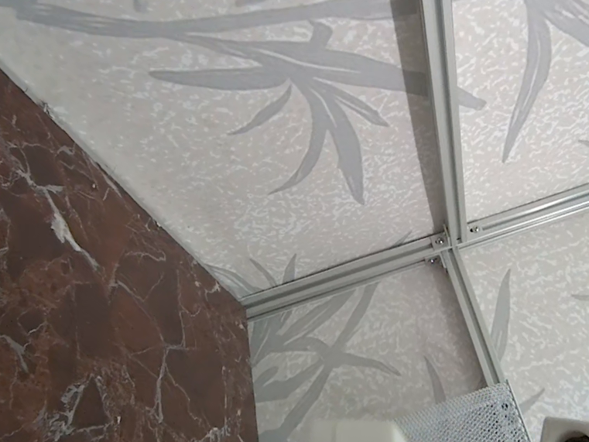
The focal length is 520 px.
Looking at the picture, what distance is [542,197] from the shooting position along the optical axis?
0.831 metres

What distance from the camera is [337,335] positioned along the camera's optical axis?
2.926 feet

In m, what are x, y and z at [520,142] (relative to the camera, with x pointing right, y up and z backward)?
(0.331, 0.107, -0.714)

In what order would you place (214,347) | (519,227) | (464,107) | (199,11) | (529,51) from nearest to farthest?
1. (199,11)
2. (529,51)
3. (464,107)
4. (214,347)
5. (519,227)

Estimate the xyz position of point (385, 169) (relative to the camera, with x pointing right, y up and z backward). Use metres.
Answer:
(0.135, 0.069, -0.743)

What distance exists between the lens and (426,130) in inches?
27.06

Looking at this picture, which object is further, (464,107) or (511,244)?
(511,244)

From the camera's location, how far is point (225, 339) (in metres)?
0.788

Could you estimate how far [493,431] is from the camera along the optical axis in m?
0.648

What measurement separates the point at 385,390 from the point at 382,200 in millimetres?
285

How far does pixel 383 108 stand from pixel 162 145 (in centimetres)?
26.9

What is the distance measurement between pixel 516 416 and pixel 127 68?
59.5 centimetres

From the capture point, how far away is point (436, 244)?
34.38 inches

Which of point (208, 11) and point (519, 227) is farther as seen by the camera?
point (519, 227)

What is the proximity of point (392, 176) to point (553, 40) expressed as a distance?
0.915 feet

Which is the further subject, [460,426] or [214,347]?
[214,347]

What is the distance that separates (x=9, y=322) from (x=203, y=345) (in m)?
0.321

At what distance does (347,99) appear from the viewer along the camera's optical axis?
0.627 meters

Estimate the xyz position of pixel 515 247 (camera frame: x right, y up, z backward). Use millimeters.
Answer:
(379, -42, -839)

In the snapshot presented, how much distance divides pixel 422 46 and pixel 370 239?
37.6cm

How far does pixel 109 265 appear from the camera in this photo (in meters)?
0.553

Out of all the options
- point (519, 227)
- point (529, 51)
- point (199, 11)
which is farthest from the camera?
point (519, 227)

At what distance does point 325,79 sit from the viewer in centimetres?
60.0
